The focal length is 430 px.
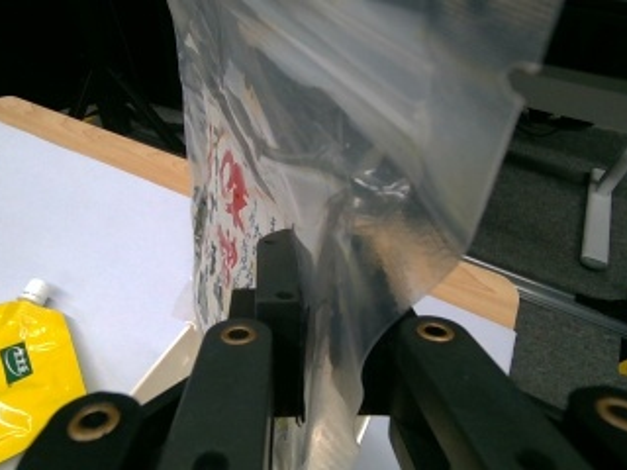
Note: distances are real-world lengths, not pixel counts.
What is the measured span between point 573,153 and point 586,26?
493 millimetres

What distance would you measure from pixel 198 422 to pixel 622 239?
1.74 metres

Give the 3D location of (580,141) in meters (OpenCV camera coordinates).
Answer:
(1.106, -0.388, 1.867)

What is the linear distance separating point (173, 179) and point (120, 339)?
230 millimetres

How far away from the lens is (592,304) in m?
1.24

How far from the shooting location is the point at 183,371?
31.3 cm

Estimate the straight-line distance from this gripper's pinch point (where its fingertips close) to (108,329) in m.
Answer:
0.31

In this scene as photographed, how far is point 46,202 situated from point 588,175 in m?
1.85

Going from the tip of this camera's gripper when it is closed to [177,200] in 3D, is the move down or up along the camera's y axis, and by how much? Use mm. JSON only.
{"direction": "up", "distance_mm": 46}

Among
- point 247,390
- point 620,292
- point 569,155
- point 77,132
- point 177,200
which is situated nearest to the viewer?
point 247,390

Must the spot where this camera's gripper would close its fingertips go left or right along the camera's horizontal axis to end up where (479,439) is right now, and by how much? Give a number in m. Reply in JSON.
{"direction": "right", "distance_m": 0.020}

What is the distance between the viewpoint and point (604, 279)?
134.7 cm

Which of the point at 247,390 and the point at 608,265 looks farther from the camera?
the point at 608,265

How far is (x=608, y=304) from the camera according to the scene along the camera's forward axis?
1.23m

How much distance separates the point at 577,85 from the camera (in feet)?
4.76

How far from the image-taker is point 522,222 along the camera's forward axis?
58.79 inches

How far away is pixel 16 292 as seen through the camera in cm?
37.5

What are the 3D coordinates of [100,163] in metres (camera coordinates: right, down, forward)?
(-0.268, -0.090, 0.514)

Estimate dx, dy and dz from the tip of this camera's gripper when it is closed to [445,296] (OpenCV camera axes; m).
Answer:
(0.129, 0.054, 0.316)

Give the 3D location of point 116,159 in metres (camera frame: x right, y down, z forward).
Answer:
(-0.258, -0.099, 0.537)

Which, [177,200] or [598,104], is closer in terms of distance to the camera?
[177,200]

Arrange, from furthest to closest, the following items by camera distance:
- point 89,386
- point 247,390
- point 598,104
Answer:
point 598,104, point 89,386, point 247,390

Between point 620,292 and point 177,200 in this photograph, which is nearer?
point 177,200

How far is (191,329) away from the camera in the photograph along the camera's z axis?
1.021 feet

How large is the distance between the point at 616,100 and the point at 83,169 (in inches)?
62.45

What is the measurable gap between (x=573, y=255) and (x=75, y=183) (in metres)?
1.43

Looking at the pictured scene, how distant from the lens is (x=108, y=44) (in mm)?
1408
